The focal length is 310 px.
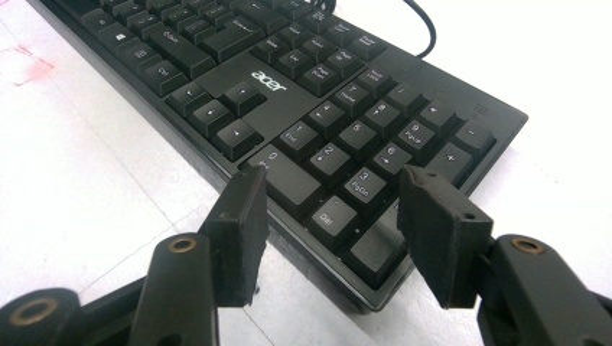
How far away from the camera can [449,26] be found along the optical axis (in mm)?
239

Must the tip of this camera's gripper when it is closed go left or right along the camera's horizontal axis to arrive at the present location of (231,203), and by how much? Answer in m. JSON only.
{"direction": "left", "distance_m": 0.027}

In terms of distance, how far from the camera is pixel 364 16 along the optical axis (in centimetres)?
24.4

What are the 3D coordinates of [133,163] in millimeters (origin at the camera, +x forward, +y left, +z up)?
(156, 86, 4)

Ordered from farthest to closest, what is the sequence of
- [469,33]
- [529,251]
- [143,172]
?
1. [469,33]
2. [143,172]
3. [529,251]

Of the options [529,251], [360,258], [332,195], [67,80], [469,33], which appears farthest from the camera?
[469,33]

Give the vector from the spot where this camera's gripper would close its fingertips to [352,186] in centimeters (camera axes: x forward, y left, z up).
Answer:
(1.5, -1.0, 0.1)

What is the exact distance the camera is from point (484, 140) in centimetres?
14.4

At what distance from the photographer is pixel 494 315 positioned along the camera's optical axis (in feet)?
0.215

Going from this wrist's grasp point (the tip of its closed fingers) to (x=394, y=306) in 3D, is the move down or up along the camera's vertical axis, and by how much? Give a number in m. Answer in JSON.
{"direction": "down", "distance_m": 0.044}

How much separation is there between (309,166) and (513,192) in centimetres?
10.0

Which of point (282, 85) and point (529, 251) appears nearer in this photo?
point (529, 251)

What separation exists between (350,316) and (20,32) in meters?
0.288

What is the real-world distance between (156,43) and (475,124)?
0.593ft

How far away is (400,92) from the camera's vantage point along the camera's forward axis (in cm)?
16.0

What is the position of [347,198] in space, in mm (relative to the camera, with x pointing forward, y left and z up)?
(127, -17, -10)

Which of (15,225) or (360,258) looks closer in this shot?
(360,258)

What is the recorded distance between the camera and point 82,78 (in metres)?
0.194

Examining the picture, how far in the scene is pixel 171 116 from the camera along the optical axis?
155 mm

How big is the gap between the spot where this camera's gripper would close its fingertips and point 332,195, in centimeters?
1.9

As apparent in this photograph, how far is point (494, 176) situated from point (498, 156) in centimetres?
1.4

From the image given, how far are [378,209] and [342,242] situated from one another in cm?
2.1

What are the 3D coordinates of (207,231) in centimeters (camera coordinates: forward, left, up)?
(7.1, 2.2, -1.3)

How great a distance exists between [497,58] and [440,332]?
190 millimetres

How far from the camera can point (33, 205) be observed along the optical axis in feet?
0.462

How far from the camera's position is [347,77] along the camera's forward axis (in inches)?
6.73
